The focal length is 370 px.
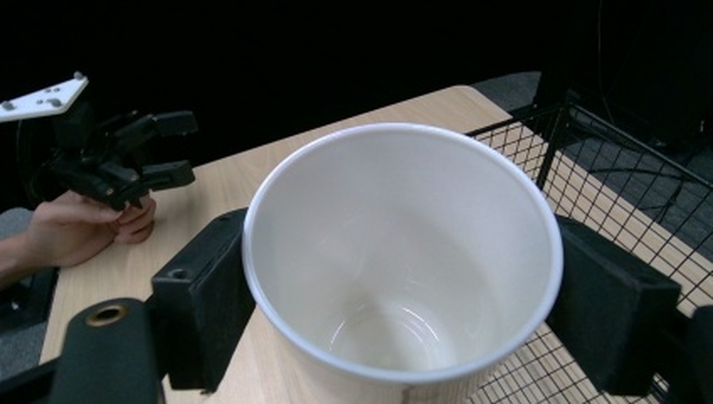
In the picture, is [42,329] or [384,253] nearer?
[384,253]

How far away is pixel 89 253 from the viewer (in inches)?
16.06

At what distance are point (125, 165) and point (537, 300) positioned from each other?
425 millimetres

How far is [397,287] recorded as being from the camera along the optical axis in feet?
0.448

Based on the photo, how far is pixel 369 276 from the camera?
0.435 feet

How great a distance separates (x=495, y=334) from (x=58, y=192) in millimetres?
413

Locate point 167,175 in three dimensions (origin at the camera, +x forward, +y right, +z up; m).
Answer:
(0.334, -0.173, 0.024)

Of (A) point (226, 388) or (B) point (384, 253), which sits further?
(A) point (226, 388)

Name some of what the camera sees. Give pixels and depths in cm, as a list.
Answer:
- empty cup (404, 253): 12.5 cm

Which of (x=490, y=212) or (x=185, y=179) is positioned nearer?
(x=490, y=212)

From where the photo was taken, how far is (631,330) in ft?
0.203

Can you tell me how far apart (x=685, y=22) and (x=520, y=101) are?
55.9cm

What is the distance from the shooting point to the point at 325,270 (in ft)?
0.378

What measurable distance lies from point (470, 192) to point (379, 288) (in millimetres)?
59

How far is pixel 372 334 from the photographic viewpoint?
13.3 centimetres

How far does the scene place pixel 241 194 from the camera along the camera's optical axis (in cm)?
46.6

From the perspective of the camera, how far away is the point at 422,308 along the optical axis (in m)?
0.135

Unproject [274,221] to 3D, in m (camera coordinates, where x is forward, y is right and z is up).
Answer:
(0.087, -0.019, -0.005)
